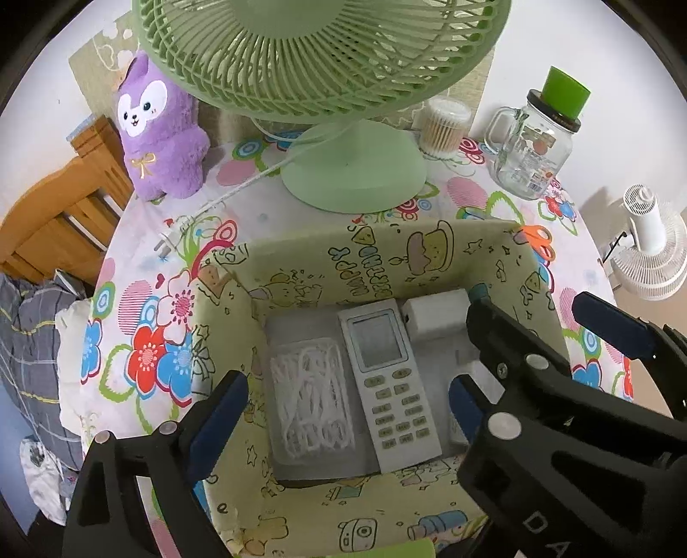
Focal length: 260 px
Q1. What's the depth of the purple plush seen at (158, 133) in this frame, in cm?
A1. Approximately 19.5 cm.

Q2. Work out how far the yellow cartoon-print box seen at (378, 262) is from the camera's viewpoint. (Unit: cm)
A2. Maybe 15.7 cm.

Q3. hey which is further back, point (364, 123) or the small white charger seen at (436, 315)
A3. Point (364, 123) is further away.

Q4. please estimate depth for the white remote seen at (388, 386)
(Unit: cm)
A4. Roughly 16.9 cm.

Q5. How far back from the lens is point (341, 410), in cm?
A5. 16.6 cm, roughly.

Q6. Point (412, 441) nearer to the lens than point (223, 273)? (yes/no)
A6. No

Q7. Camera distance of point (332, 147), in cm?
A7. About 25.5 cm from the camera.

